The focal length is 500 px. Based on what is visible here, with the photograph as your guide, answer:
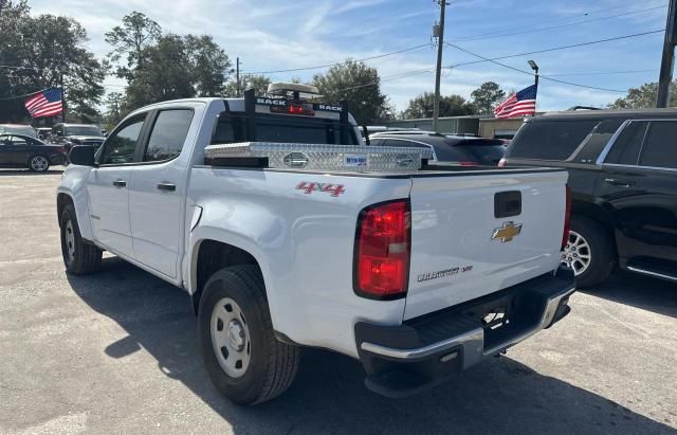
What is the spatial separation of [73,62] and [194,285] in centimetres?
7268

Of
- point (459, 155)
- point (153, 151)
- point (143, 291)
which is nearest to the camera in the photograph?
point (153, 151)

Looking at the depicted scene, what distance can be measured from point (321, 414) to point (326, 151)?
1.63 metres

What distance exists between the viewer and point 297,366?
9.39 feet

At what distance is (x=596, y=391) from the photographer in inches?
131

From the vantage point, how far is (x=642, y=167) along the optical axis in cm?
496

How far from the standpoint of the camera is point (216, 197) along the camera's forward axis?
3.12 m

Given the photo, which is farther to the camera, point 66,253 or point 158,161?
point 66,253

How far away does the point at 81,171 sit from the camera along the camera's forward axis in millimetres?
5195

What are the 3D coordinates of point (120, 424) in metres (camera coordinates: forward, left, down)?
(2.84, 1.25, 1.19)

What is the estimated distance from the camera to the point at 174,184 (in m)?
3.56

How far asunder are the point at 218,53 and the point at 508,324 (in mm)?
68030

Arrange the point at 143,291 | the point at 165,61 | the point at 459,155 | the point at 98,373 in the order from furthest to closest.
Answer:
the point at 165,61 → the point at 459,155 → the point at 143,291 → the point at 98,373

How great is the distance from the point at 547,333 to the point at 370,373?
2610 mm

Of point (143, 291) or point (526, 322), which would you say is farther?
point (143, 291)

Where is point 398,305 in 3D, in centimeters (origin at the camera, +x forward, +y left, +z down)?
(225, -27, 40)

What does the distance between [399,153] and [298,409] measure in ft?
6.40

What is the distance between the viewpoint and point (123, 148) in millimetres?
4645

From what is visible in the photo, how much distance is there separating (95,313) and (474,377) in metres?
3.36

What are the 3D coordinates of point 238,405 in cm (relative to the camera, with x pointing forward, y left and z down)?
(302, 61, 115)

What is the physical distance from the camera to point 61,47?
6309 cm

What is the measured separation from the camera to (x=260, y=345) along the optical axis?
2711mm

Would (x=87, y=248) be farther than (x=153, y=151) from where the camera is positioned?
Yes
